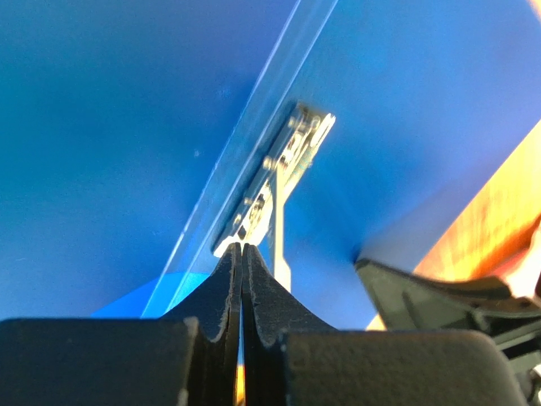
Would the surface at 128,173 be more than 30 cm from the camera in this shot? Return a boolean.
False
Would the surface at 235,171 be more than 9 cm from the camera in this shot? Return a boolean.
True
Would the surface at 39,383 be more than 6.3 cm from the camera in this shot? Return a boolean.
False
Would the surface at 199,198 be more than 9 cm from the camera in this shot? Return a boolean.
True
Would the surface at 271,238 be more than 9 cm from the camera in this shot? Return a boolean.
True
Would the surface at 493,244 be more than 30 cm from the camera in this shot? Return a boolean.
True
